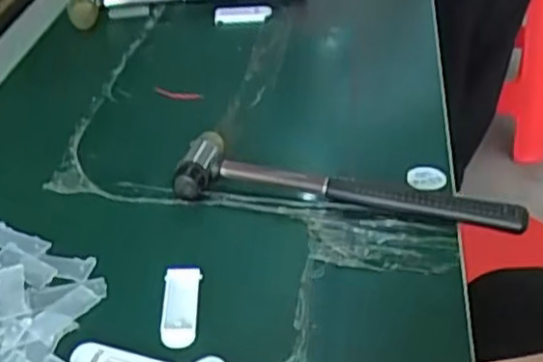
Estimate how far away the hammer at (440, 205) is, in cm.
49.3
